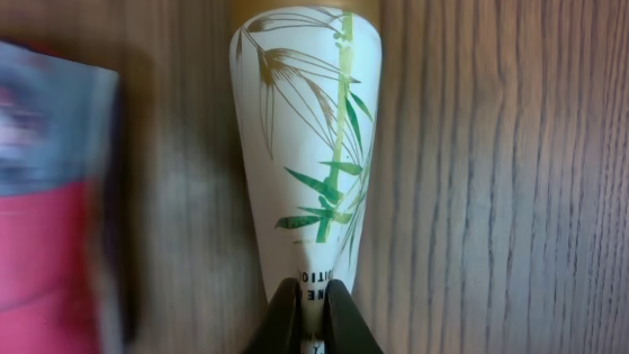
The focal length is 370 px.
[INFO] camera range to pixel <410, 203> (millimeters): 162
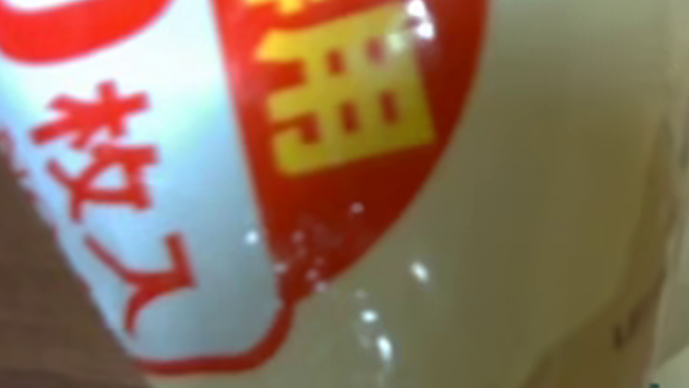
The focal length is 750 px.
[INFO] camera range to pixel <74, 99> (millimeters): 56
